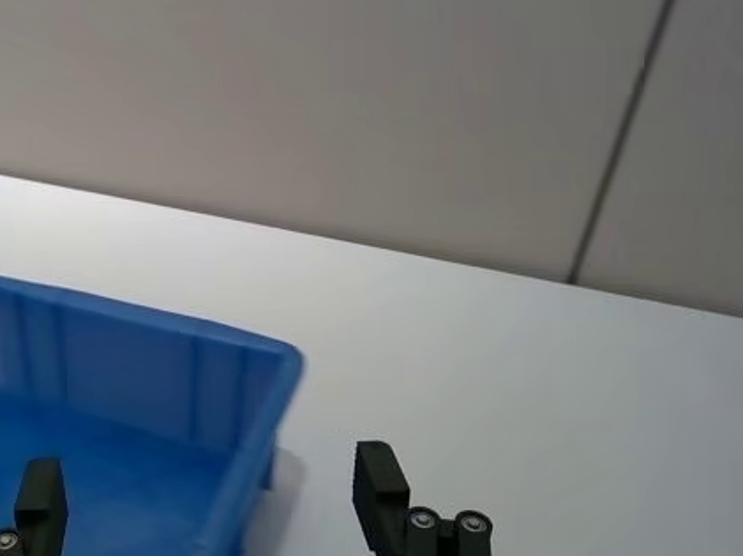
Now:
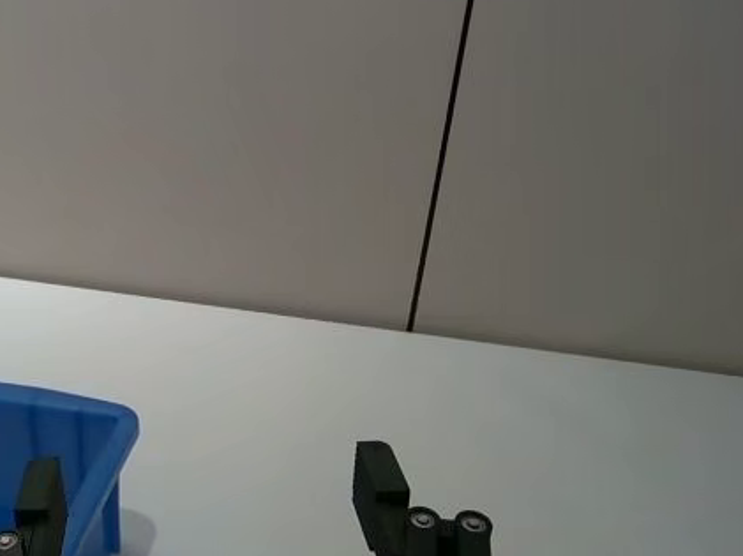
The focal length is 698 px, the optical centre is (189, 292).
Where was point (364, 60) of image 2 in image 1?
out of view
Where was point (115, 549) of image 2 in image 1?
[269, 488]
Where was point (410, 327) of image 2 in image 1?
[573, 279]
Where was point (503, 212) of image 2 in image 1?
[711, 161]
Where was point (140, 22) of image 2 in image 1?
out of view
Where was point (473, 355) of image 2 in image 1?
[653, 318]
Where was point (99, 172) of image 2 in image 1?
[253, 97]
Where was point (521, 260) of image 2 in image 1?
[724, 216]
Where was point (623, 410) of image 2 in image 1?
out of view
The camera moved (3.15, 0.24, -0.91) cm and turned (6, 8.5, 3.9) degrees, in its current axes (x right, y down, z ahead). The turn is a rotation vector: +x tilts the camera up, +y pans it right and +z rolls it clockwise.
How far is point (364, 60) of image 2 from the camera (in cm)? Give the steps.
Match in image 1: out of view, so can't triangulate
Depth ≈ 46.4 cm
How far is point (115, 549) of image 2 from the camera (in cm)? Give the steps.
Match in image 1: (269, 488)
Lens distortion: small
Corrected for the turn = (269, 488) rotated by (-6, -8.5, -3.9) degrees = (182, 565)
Parallax in x = 182 − 115 = 67 px
Pixels from centre = 182 − 189 = -7 px
Depth = (focal length × move right − pixels from centre × move ahead) / parallax = (698 × 3.15 − (-7) × (-0.91)) / 67 = (2198.7 − 6.37) / 67 = 2192.33 / 67 = 32.7 cm
